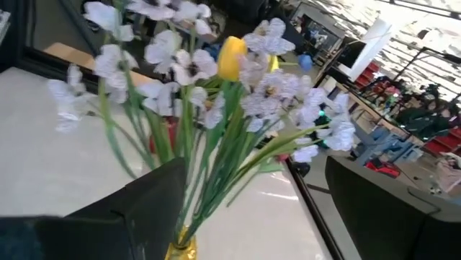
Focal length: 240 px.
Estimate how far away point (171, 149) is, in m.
0.209
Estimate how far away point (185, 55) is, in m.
0.163
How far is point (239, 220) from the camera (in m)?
0.461
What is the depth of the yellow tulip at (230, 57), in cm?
24.0
